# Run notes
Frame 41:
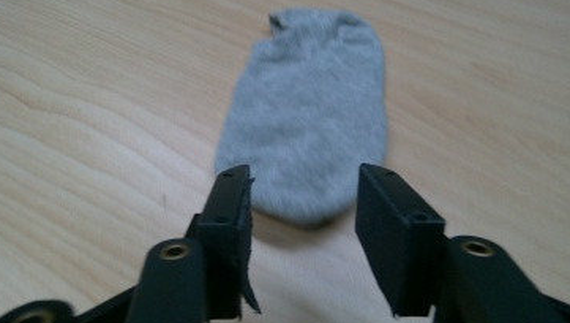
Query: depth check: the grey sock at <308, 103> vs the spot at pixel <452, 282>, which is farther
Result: the grey sock at <308, 103>
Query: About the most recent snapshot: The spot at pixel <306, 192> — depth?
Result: approximately 14.7 cm
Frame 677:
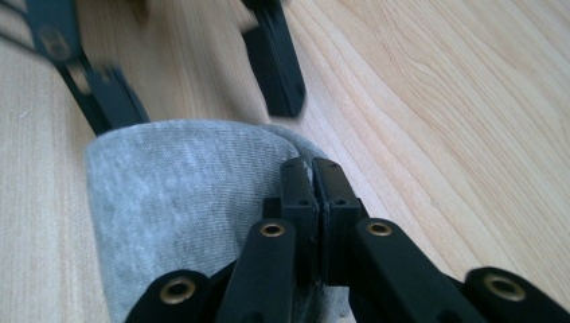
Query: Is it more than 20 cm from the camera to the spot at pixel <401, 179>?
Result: no
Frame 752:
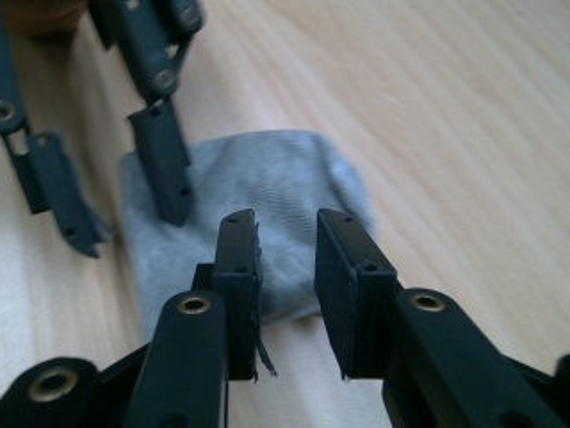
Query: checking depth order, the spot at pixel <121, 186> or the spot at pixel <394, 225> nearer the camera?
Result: the spot at pixel <121, 186>
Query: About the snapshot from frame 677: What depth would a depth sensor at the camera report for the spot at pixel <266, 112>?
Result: approximately 14.3 cm
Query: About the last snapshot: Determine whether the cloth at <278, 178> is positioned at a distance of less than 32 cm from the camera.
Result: yes
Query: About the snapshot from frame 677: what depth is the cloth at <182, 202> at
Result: approximately 6.9 cm
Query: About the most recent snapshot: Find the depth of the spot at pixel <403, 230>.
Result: approximately 18.3 cm
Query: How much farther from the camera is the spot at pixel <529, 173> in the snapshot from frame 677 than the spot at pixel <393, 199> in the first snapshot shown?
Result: 8.0 cm
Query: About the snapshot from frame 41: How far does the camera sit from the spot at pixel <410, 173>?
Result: approximately 17.2 cm
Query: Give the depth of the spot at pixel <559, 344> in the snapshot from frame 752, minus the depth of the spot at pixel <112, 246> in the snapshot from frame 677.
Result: 11.1 cm
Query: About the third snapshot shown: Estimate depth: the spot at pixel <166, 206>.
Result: approximately 13.0 cm
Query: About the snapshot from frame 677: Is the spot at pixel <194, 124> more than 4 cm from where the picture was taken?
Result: yes
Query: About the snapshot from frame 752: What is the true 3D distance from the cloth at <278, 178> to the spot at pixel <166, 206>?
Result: approximately 3.9 cm
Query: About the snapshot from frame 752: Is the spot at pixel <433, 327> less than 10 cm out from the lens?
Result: yes
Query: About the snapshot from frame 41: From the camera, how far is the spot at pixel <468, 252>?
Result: approximately 6.5 cm
